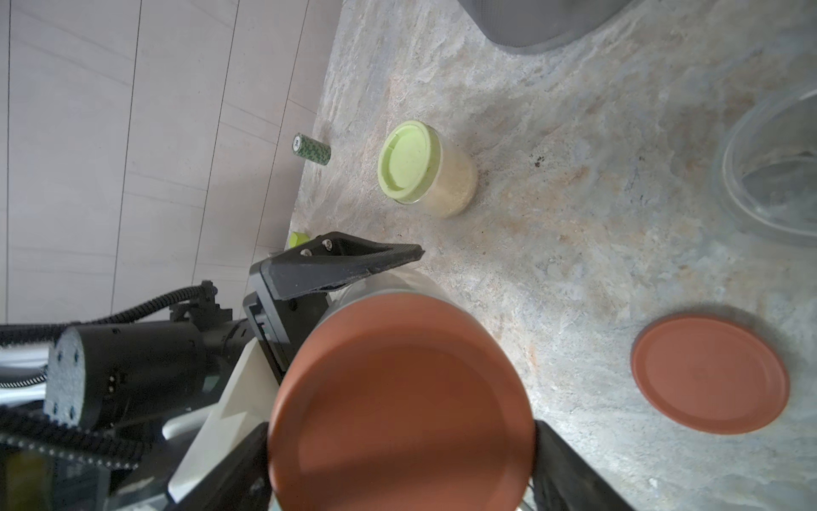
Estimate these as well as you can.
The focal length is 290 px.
In this shot, the vertical image direction of the red lid at 710,375 with respect to the fitted lid at 409,153 is down.
If the red lid at 710,375 were picked up and set down at the jar at 427,173, it would have traveled across the image to the left.
Going from the fitted lid at 409,153 to the jar at 427,173 in camera left/right, up/down and forward/back terms: 17 millimetres right, 25 millimetres down and 16 millimetres back.
